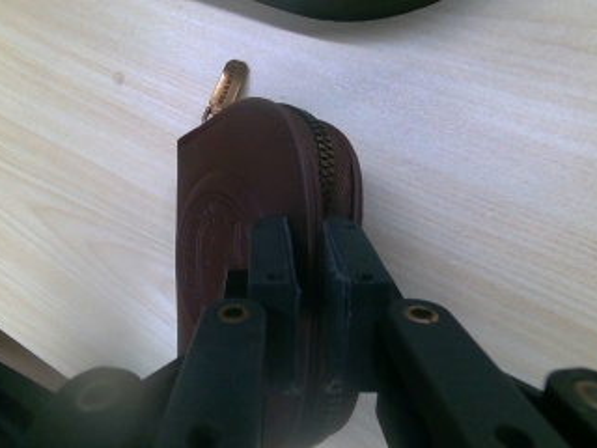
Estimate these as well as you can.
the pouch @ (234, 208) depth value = 0.118m
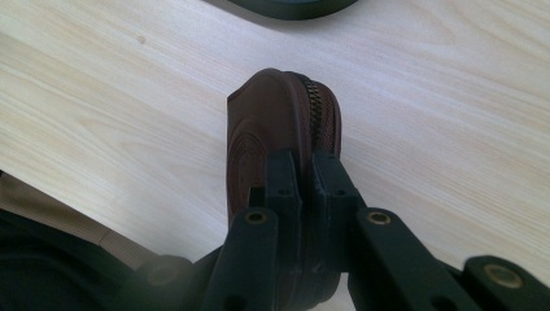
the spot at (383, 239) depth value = 0.063m
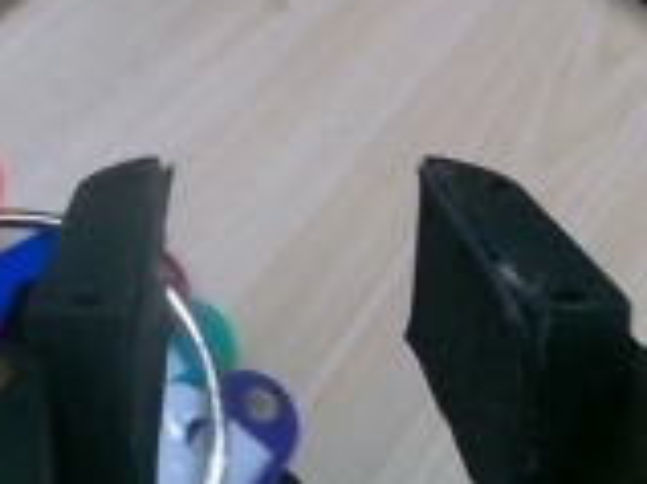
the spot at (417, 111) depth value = 0.233m
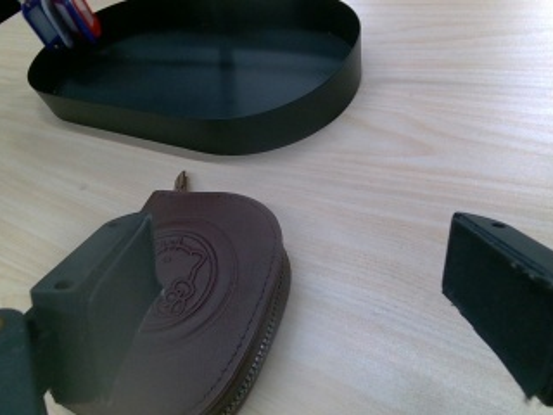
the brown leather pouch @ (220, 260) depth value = 0.160m
